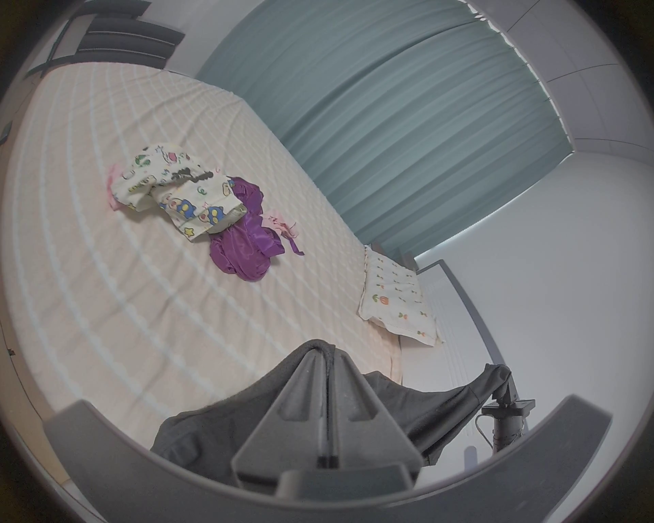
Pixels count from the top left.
Q1. Which lies at a shorter distance from the camera: point (177, 206) or point (391, 219)?
A1. Point (177, 206) is the nearer one.

Q2. depth from camera for point (464, 310)
Round it.
A2. The camera is 73 cm from point (464, 310).

Q3. Please report the distance between the lens and point (389, 368). Round it.
A3. It's about 69 cm away.

